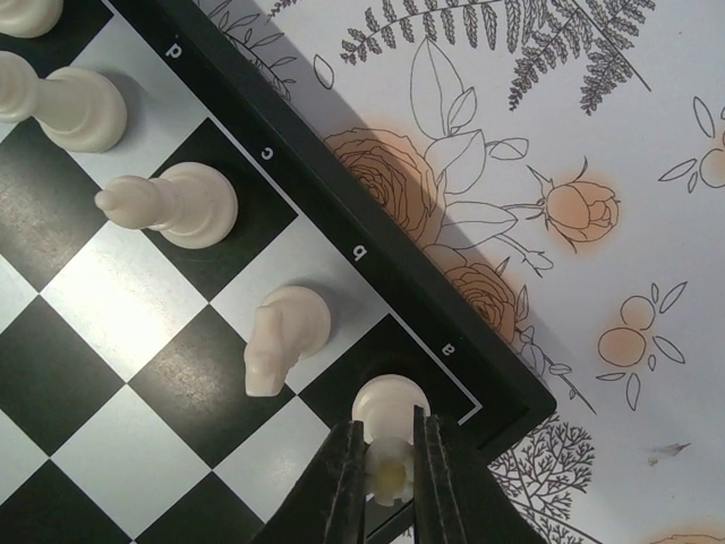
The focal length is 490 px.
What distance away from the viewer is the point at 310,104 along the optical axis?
13.0cm

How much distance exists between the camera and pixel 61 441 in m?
0.131

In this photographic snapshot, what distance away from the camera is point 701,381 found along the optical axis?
126mm

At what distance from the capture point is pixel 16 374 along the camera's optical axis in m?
0.130

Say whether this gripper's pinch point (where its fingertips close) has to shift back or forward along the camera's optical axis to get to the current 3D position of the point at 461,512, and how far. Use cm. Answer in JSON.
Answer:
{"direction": "back", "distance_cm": 3.5}

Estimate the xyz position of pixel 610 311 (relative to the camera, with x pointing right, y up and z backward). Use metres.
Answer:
(0.067, -0.010, -0.127)

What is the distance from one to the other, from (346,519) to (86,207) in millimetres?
99

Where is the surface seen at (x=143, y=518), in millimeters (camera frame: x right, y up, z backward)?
(-59, -66, -132)

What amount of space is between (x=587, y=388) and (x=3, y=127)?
0.536 feet

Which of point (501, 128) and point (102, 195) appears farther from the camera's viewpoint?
point (501, 128)

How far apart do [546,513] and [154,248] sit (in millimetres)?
129

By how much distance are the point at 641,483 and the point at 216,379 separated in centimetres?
12.0

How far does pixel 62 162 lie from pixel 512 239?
114 millimetres

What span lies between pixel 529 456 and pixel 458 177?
0.080 meters

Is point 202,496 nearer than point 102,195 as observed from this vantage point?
No

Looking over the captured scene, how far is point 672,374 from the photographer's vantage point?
0.127 meters

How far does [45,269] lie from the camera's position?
0.125 metres

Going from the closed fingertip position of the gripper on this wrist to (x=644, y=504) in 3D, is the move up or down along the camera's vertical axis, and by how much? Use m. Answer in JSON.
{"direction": "down", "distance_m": 0.031}

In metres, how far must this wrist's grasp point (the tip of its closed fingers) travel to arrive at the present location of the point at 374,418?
0.014

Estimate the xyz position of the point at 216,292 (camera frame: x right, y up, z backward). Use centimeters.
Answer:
(-3.6, -0.5, -12.1)

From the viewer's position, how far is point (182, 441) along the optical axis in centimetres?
12.7

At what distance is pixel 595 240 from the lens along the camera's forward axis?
0.410 feet

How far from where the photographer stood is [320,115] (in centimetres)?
13.0

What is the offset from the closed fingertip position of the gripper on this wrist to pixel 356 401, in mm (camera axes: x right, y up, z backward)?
(-8, 4, -20)
